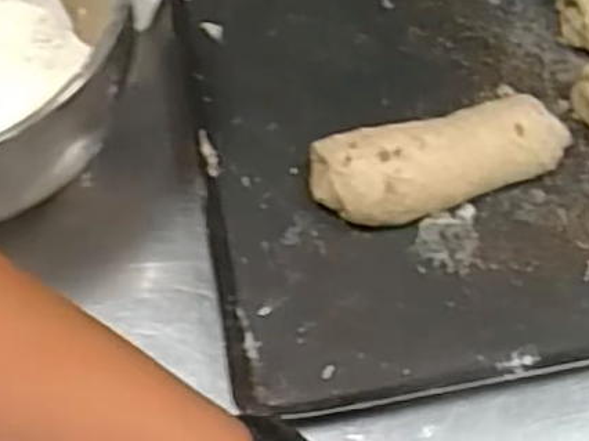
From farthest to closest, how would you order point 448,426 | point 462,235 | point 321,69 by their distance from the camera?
point 321,69 > point 462,235 > point 448,426

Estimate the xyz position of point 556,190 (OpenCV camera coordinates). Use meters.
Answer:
(0.152, -0.018, 0.521)

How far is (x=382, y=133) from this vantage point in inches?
19.71

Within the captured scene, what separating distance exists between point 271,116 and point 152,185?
8.3 cm

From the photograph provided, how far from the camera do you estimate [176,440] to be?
27.8cm

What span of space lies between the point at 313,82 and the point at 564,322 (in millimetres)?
208

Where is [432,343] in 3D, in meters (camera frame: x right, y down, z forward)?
(0.073, 0.065, 0.476)

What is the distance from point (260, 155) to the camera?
531 millimetres

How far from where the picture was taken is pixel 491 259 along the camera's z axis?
501 millimetres

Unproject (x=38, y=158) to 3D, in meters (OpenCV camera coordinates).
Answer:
(-0.123, -0.030, 0.446)

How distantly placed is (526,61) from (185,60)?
21.2 cm

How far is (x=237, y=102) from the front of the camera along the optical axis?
0.546 metres

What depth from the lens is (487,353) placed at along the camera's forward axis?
471 millimetres

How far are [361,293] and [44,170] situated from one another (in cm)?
17.4

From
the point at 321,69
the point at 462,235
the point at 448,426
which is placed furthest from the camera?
the point at 321,69

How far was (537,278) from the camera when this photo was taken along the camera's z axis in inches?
19.51

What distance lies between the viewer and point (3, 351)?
0.825 ft

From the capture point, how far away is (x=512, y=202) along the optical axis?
51.6cm

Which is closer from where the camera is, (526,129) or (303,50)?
(526,129)

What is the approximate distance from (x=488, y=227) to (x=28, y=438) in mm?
312

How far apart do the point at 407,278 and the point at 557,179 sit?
4.38 inches

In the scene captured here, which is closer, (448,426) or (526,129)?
(448,426)

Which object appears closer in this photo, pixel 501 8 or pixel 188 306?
pixel 188 306
